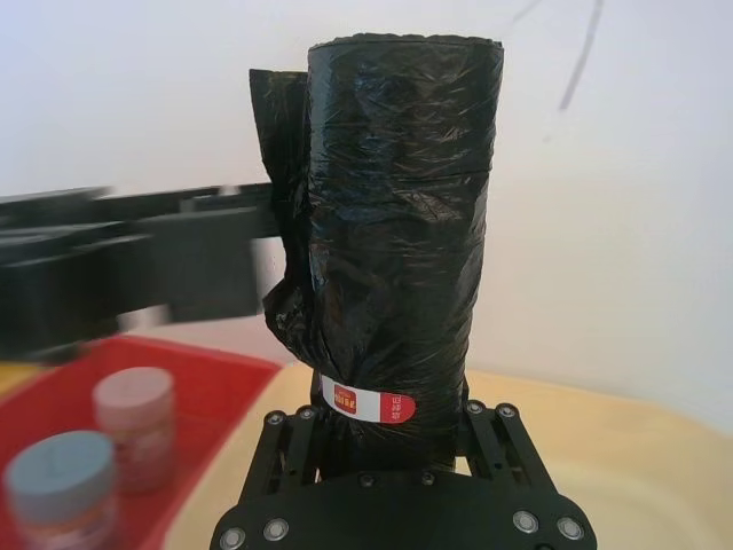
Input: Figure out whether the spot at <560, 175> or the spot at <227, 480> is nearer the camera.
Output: The spot at <227, 480>.
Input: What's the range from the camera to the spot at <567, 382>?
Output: ~441 mm.
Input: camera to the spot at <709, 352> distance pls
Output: ~410 mm.
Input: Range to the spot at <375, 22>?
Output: ~387 mm.
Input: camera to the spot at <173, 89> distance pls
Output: ~439 mm.
